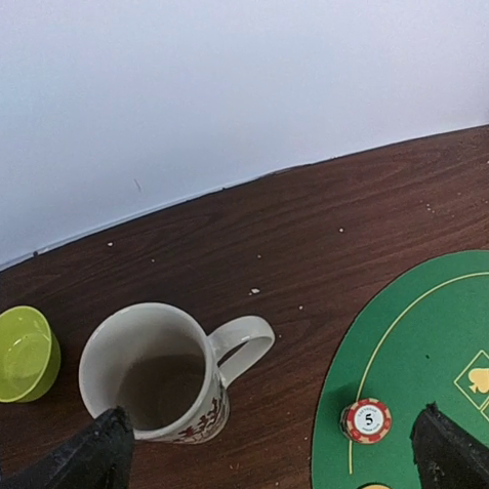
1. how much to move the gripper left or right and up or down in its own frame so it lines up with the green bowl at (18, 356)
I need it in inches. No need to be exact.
You'd move 12 in to the left and 6 in down.
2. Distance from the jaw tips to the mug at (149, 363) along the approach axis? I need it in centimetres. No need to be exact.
15 cm along the approach axis.
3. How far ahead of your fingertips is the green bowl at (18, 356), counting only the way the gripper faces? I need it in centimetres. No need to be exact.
Still 18 cm.
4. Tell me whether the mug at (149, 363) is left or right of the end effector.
Confirmed: left.
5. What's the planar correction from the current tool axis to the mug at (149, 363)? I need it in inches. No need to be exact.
The sideways and vertical offset from the gripper's axis to the mug at (149, 363) is 4 in to the left and 5 in down.
